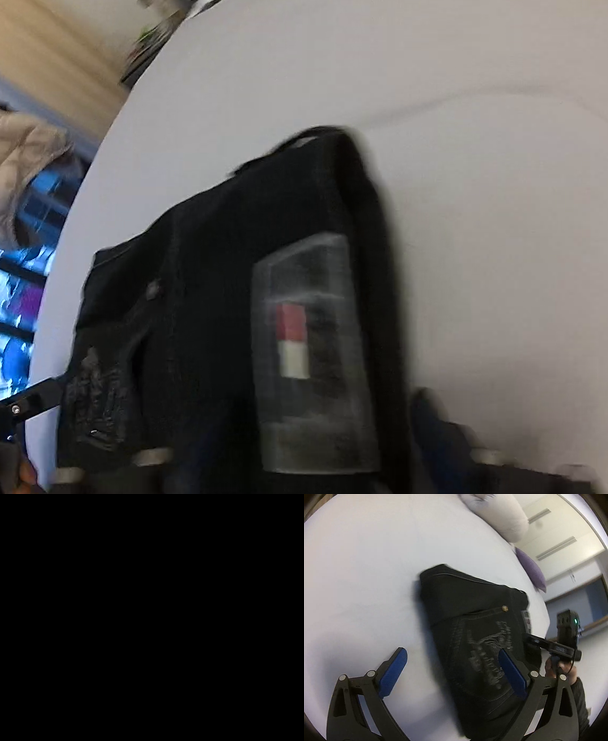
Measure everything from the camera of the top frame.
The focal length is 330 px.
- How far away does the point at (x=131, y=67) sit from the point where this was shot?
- Around 149.5 cm.
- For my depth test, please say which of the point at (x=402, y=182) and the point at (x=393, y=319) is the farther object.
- The point at (x=402, y=182).
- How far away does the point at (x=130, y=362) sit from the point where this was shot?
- Around 17.7 cm.
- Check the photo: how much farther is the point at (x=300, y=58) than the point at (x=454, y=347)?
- Around 19.9 cm.
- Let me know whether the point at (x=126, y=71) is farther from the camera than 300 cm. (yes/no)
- No.
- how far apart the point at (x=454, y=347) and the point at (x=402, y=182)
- Around 8.6 cm.
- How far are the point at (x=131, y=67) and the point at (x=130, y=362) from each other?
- Around 196.1 cm.
